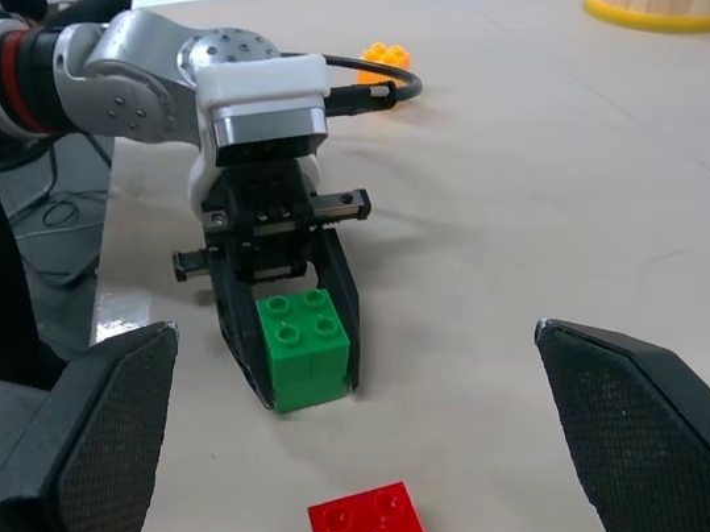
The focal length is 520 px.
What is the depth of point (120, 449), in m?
0.072
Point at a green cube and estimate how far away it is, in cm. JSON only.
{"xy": [307, 344], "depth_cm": 19.1}
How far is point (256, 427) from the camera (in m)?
0.208
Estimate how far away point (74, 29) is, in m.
0.266
